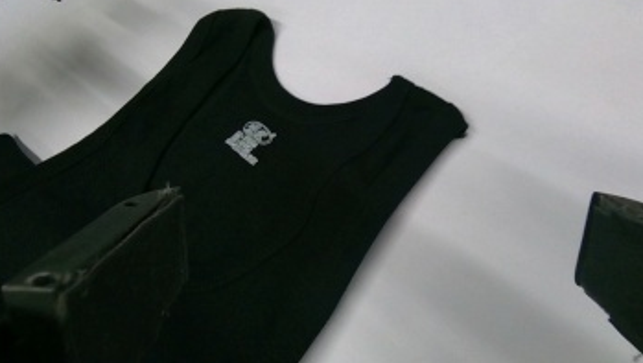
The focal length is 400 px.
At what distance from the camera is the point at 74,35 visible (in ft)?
1.175

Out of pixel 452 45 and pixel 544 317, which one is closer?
pixel 544 317

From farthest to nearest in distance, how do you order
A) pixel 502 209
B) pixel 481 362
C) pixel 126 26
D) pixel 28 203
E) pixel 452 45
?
pixel 126 26 > pixel 28 203 > pixel 452 45 > pixel 502 209 > pixel 481 362

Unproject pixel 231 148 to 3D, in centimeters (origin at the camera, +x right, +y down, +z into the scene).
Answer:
(-5.4, -2.0, 24.3)

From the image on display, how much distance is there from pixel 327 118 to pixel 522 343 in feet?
0.485

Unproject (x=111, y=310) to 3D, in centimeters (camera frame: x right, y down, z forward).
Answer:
(-3.3, 2.0, 6.5)

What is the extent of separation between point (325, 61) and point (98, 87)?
0.596ft

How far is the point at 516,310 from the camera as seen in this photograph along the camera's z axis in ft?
0.536

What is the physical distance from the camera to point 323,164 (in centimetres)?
21.8

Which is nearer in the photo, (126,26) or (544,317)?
(544,317)

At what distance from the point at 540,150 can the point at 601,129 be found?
3.0 centimetres

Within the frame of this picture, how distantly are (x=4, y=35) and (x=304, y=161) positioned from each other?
36.5 centimetres

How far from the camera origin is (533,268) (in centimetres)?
16.9

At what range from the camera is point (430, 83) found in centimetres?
22.7

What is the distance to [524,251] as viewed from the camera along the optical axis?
0.173 metres

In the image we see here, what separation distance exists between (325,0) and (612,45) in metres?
0.182

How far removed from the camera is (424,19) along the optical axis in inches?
9.87

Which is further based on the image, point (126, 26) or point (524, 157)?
point (126, 26)

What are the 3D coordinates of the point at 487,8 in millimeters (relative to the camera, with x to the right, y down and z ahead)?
(103, -108, 241)

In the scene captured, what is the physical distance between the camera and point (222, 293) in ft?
0.652

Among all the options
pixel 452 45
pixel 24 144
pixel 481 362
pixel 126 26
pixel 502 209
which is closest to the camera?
pixel 481 362

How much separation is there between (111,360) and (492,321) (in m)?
0.147

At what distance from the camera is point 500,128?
202 millimetres
